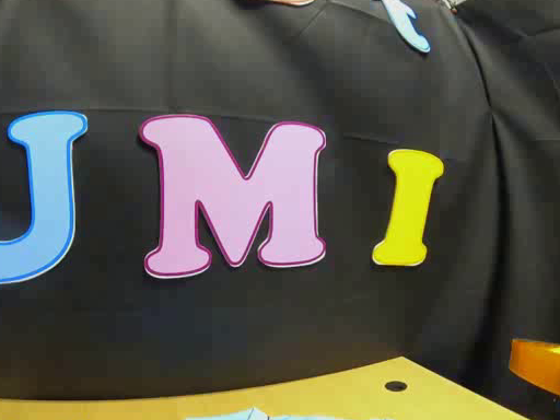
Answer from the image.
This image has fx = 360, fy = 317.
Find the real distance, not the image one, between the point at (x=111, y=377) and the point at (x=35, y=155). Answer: Approximately 0.498 meters.
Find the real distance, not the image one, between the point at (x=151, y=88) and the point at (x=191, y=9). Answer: Approximately 0.203 meters.
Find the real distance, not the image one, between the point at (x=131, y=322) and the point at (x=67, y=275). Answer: Approximately 0.154 meters.
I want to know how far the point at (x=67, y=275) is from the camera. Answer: Approximately 0.486 meters.
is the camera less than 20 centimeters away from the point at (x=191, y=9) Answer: No.
